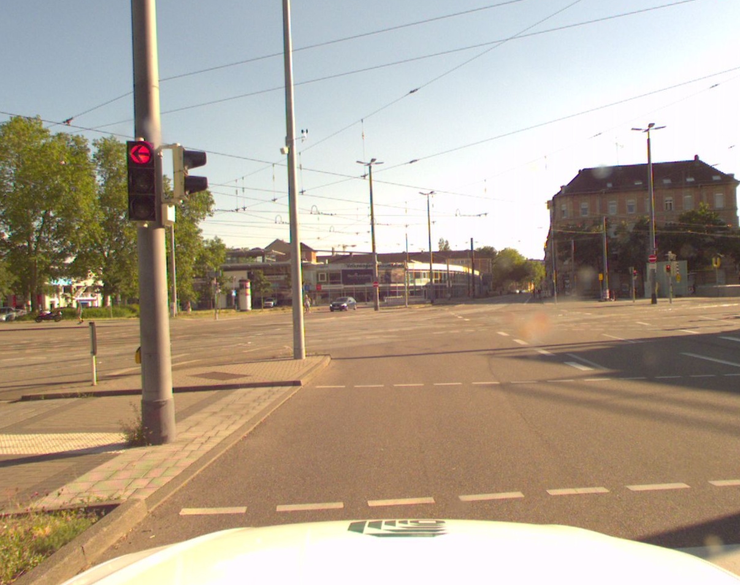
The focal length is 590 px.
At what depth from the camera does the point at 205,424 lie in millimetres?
7276

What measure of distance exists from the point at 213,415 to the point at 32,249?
5870cm

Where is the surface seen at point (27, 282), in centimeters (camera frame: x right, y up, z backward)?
(-3447, 103, -6142)

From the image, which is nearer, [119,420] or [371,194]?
[119,420]

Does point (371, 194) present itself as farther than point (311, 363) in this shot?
Yes

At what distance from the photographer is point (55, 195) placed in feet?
179

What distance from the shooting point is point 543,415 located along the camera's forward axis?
743cm

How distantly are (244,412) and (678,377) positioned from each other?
7830 mm

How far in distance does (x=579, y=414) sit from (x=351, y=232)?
2948cm

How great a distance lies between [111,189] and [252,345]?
49.3m

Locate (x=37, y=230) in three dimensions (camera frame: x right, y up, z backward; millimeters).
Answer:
(-33665, 6203, -61756)

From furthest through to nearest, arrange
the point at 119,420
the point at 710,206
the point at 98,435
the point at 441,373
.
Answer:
1. the point at 710,206
2. the point at 441,373
3. the point at 119,420
4. the point at 98,435

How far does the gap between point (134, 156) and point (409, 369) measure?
7778mm

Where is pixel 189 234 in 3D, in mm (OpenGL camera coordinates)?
(-21370, 6868, -71894)

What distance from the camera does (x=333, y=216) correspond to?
28.1m

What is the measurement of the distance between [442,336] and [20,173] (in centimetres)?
5038

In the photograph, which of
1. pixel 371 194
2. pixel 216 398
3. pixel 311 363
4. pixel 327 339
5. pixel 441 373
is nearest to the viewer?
pixel 216 398

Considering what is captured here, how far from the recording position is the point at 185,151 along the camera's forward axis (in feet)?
21.4

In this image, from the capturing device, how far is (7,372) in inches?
572

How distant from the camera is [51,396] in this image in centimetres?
1005

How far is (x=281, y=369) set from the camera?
38.8 feet

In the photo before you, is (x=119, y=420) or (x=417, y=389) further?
(x=417, y=389)

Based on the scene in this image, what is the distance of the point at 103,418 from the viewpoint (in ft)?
26.6
